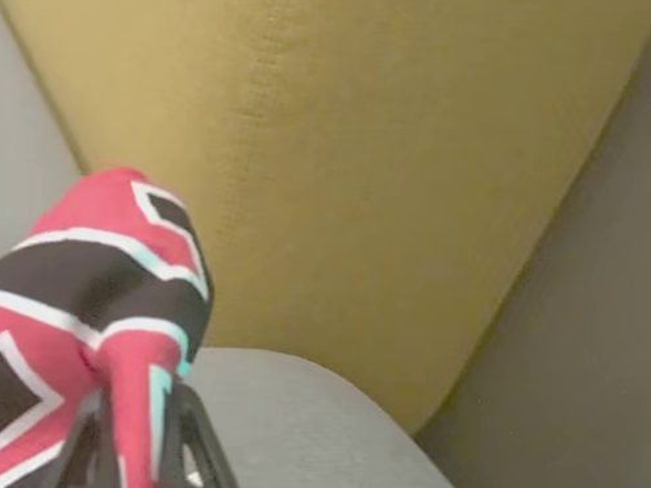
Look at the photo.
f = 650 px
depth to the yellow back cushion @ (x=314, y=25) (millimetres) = 392
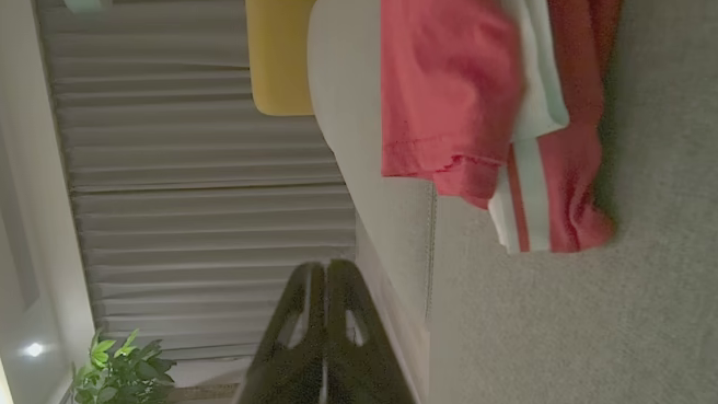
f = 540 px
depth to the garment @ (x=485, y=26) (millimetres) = 183
